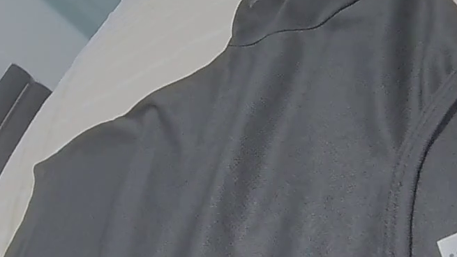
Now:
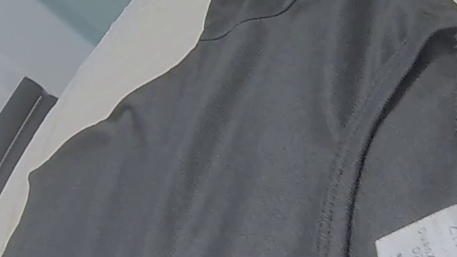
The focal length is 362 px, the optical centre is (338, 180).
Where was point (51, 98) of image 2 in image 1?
[42, 87]
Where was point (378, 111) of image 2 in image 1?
[430, 133]
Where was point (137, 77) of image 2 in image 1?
[153, 75]
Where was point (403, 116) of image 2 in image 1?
[451, 138]
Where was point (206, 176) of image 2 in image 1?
[259, 180]
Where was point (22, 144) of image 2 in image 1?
[13, 133]
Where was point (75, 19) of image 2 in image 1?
[64, 5]
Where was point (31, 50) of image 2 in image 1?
[19, 37]
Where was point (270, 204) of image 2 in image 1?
[332, 208]
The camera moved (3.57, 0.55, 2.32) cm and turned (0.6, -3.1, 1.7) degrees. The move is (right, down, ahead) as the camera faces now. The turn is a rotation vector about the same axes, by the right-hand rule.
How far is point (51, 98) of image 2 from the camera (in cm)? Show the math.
In image 1: (42, 87)
Lens distortion: too large to triangulate
Depth by eye ≈ 183.3 cm
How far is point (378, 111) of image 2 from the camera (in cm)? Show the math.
In image 1: (430, 133)
Lens distortion: small
Corrected for the turn = (430, 133) rotated by (-0.6, 3.1, -1.7) degrees = (450, 133)
Disparity in x = 450 - 378 = 72 px
Pixels from centre = 450 - 338 = 112 px
Depth = (focal length * move right - pixels from centre * move ahead) / disparity = (362 * 3.57 - 112 * 2.32) / 72 = (1292.34 - 259.84) / 72 = 1032.5 / 72 = 14.3 cm
